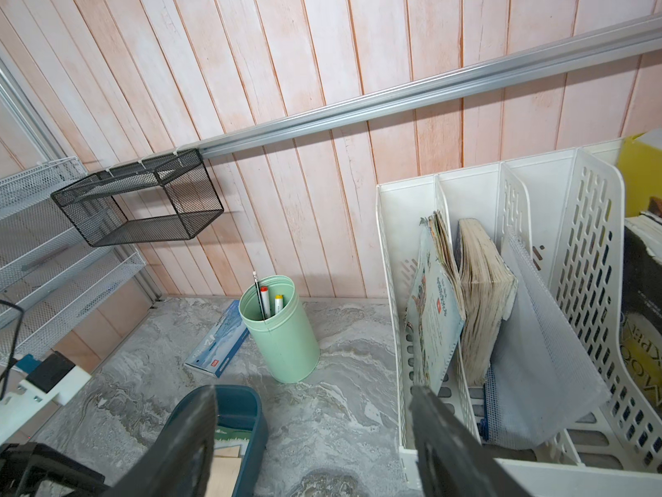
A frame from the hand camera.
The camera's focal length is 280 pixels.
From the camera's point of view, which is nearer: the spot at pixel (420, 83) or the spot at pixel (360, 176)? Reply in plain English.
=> The spot at pixel (420, 83) is closest.
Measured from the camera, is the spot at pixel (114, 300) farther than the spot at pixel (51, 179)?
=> Yes.
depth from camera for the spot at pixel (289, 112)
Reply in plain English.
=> It's about 18.7 inches away.
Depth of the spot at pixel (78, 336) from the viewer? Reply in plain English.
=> Depth: 27.7 inches.
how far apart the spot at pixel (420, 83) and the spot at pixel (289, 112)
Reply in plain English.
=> It comes to 8.6 inches.
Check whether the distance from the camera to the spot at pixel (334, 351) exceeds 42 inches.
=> No.
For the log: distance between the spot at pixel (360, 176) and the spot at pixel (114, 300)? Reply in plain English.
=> I'd say 30.7 inches.
